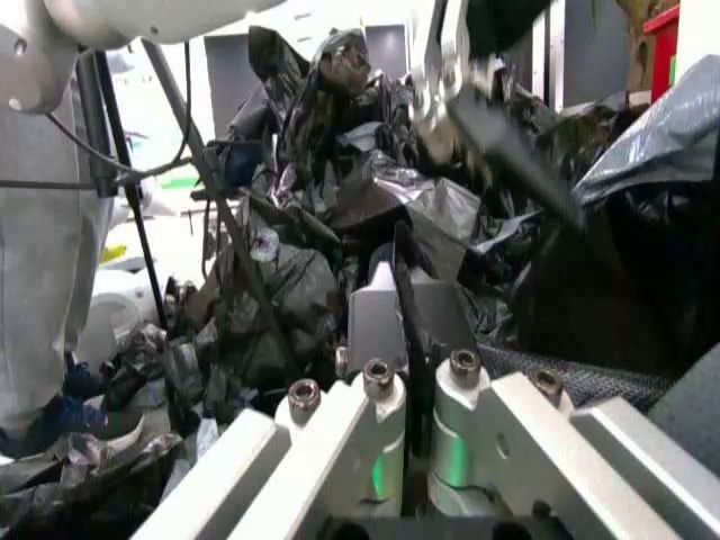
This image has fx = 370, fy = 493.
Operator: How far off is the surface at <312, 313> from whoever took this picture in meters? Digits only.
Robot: 0.728
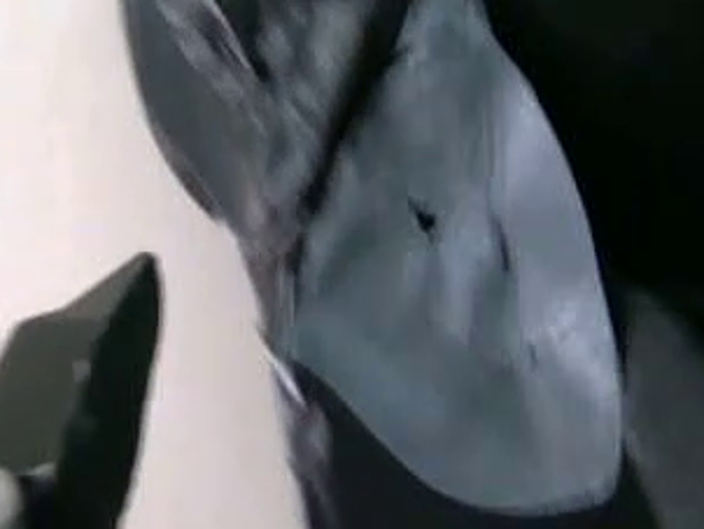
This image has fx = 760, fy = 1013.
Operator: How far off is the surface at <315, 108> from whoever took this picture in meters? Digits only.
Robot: 0.128
